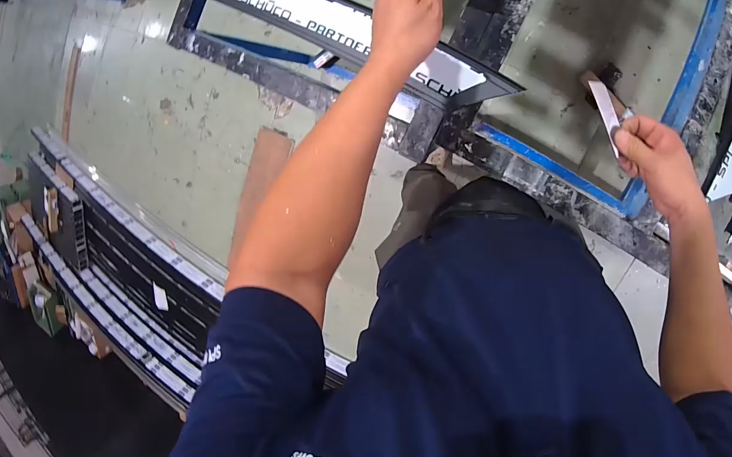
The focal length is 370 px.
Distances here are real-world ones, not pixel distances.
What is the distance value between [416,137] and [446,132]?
48 millimetres

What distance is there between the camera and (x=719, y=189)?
0.346 m

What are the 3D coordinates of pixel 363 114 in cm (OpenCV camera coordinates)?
(-0.3, -10.6, 33.2)

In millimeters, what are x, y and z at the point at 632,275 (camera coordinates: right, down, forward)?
(1084, 214, 1219)

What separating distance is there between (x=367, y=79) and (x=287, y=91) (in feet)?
1.026

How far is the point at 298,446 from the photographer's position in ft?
0.614

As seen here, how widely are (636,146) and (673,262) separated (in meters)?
0.145

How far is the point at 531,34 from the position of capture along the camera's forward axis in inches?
42.79

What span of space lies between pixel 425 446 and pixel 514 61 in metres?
1.291

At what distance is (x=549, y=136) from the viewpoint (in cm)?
119.0

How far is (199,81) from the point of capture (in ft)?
5.370

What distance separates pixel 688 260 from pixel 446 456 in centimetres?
34.7

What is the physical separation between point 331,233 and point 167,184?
1911 mm

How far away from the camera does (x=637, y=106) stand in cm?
100.3

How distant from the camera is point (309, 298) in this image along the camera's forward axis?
0.325 meters

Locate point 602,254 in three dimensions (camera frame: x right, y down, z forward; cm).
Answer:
(92.7, 11.9, 123.8)

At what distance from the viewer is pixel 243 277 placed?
30.6 centimetres

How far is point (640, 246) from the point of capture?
0.464 m
